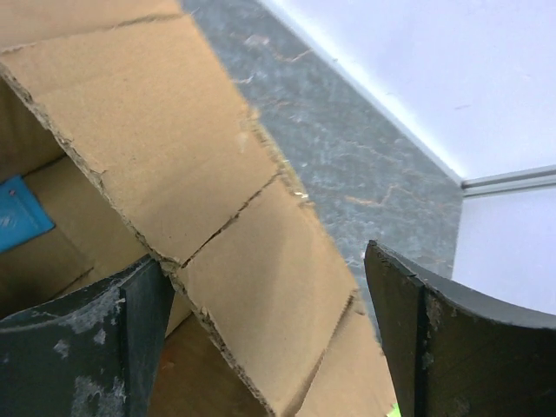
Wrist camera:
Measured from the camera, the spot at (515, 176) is 62.2 centimeters away.
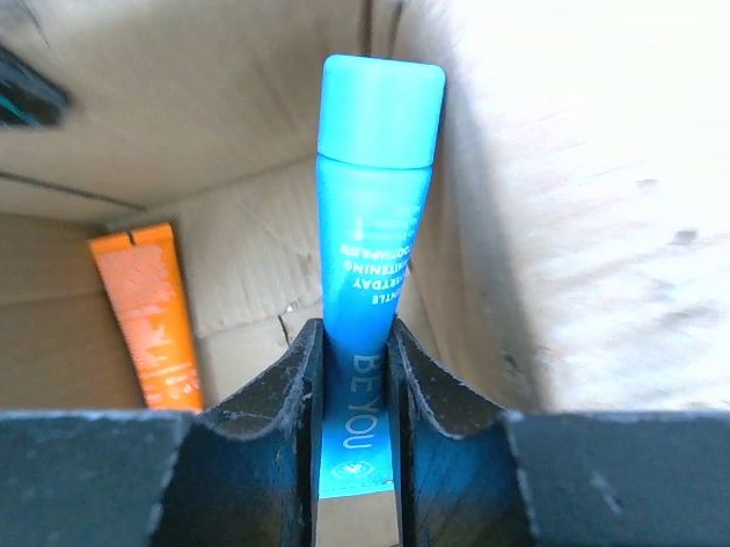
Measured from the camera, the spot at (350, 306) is 11.4 centimeters away.
